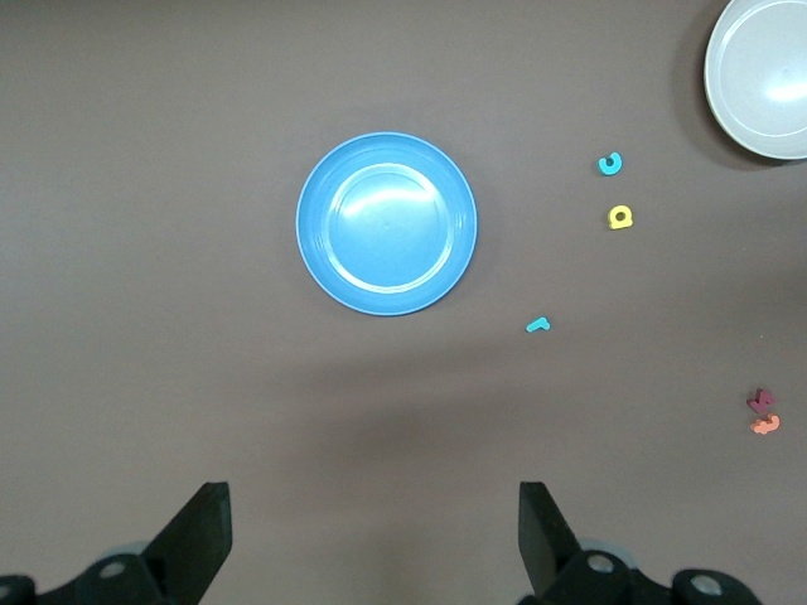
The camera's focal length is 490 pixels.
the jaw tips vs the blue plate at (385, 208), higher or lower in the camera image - lower
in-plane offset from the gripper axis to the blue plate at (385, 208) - 1.5 cm to the left; 13.9 cm up
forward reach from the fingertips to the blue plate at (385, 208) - 39.5 cm
